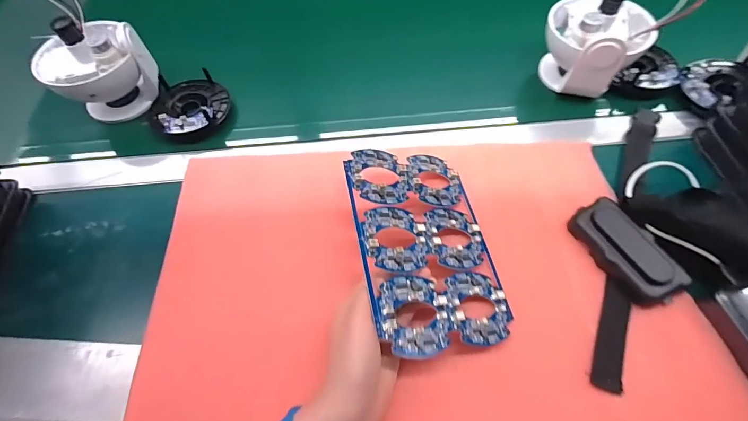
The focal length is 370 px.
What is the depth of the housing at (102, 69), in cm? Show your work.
Edges: (29, 67), (159, 68)
True size ≈ 16.4 cm
Size in the image = √((159 − 29)² + (68 − 67)²) = 130 px
Depth = focal length × true size / size in the image = 370 × 16.4 / 130 = 46.7 cm
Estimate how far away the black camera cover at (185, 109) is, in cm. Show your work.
Edges: (151, 108), (231, 108)
True size ≈ 10.5 cm
Size in the image = 231 − 151 = 80 px
Depth = focal length × true size / size in the image = 370 × 10.5 / 80 = 48.6 cm
